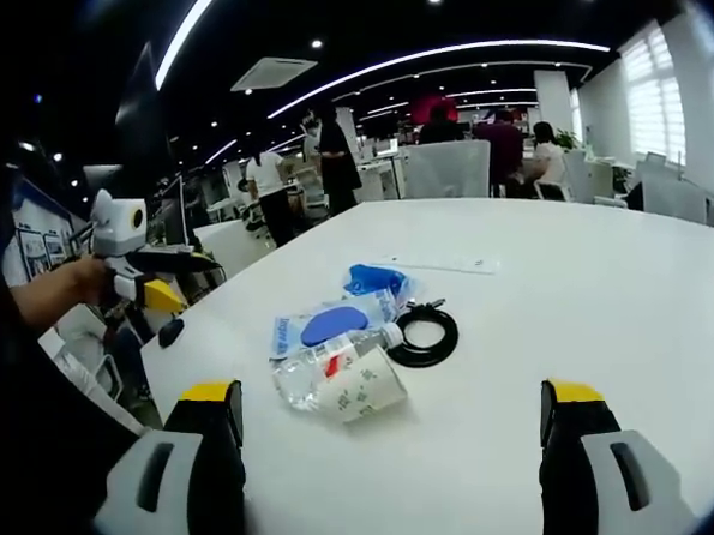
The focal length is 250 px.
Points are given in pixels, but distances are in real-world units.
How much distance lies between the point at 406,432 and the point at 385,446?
1.12 inches

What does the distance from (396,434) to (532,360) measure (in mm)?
199

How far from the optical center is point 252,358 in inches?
16.31

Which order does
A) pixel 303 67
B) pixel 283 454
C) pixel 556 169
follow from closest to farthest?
pixel 283 454, pixel 556 169, pixel 303 67

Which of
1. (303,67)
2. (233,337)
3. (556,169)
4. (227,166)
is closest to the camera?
(233,337)

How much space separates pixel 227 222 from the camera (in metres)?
2.262

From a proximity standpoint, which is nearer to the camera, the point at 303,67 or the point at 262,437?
the point at 262,437

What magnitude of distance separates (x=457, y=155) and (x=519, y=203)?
40.7cm

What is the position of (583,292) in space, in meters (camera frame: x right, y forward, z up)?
(0.410, 0.327, -0.044)

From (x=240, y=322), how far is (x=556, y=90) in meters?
6.619

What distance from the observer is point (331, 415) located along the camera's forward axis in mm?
252

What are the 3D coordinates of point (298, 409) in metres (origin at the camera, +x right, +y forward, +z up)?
(-0.083, 0.297, -0.188)

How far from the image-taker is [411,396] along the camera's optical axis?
27.8 cm

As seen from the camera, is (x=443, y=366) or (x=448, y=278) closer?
(x=443, y=366)

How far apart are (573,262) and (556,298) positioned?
0.529 ft

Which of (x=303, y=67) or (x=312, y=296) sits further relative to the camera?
(x=303, y=67)

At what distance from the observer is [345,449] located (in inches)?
9.18

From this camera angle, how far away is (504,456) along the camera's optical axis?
170 mm

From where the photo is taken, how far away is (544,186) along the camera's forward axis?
1.894m

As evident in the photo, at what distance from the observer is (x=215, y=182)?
548.4 centimetres

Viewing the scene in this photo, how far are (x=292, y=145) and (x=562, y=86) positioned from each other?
261.07 inches

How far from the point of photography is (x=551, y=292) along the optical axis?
1.184ft

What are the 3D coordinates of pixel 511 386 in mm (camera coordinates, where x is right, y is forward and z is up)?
(183, 241, -145)
